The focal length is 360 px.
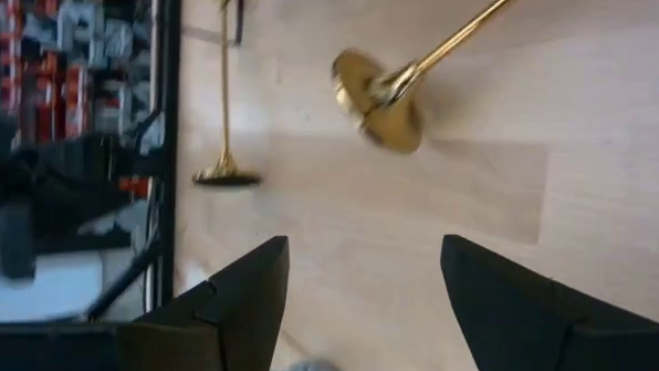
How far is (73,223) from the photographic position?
32.3cm

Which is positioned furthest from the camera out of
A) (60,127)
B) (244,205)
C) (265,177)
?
(60,127)

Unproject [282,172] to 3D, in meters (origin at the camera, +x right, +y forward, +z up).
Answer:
(-0.045, 0.346, 0.013)

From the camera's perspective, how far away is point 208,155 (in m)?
0.495

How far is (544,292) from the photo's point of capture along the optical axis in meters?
0.068

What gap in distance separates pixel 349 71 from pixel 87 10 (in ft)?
7.305

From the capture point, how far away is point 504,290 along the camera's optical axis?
7.3 centimetres

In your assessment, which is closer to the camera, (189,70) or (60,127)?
(189,70)

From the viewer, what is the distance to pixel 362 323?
26.3 cm

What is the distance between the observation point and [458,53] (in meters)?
0.200

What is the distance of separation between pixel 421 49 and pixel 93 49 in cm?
218.7

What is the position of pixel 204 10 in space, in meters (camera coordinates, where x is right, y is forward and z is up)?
(-0.176, 0.500, 0.244)

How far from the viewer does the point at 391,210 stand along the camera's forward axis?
239 millimetres

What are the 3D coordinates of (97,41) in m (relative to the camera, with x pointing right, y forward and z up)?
(-1.216, 1.866, 0.753)

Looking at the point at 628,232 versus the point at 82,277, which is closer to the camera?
the point at 628,232

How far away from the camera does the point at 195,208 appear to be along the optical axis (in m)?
0.544

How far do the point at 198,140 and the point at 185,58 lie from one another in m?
0.147

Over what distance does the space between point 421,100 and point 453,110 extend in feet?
0.077

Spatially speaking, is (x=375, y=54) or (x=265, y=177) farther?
(x=265, y=177)

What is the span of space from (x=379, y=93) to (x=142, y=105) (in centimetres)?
221.7

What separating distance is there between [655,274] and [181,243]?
594 millimetres

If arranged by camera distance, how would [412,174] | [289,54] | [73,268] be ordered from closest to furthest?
[412,174], [289,54], [73,268]

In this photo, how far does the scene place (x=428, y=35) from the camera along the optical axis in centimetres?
21.5
